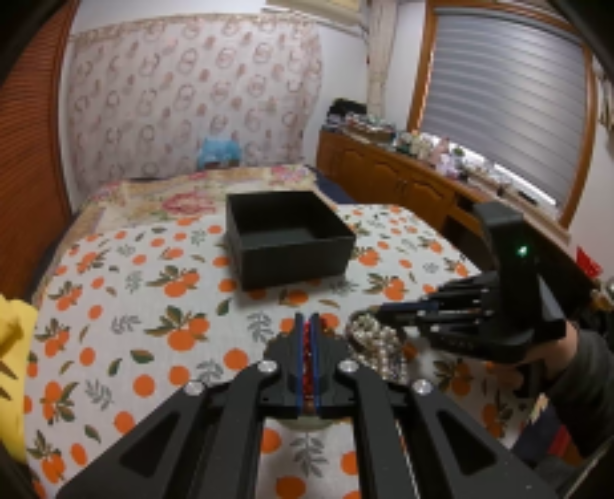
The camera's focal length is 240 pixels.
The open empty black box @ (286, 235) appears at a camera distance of 0.342 metres.
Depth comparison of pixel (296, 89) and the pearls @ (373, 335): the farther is pixel (296, 89).
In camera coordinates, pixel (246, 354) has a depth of 0.189 metres.
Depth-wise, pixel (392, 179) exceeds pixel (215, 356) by 1.347 metres.
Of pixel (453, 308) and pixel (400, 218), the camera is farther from pixel (400, 218).
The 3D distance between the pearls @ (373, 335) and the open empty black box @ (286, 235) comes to 0.203 metres.
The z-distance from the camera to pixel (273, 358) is 0.087 metres.
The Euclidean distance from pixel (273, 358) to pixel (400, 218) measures 0.446 metres.
